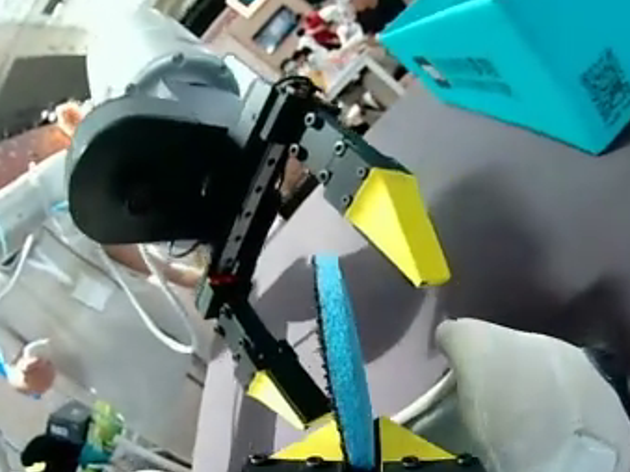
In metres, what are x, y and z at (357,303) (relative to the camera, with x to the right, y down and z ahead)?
(0.044, 0.070, 0.401)

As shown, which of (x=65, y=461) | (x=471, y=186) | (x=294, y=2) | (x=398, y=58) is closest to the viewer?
(x=471, y=186)

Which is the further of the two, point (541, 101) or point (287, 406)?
point (541, 101)

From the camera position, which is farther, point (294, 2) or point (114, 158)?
point (294, 2)

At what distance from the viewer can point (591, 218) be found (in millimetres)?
211

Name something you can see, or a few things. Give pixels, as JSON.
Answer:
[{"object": "insole", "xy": [339, 357]}]

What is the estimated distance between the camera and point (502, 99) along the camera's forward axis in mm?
321

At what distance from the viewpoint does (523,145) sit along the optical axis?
32.2cm

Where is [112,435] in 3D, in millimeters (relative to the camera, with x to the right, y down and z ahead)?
(-1079, 977, 1629)

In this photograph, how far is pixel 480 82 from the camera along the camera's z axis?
0.336 metres

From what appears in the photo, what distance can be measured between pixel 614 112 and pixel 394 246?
9.11 inches

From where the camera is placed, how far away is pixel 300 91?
0.153 m

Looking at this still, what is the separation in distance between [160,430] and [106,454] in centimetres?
116.4

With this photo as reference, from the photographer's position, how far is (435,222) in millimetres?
373

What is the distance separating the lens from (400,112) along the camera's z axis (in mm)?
701

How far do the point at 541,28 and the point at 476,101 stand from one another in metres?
0.211

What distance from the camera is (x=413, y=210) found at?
126 mm

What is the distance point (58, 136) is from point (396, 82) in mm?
4212
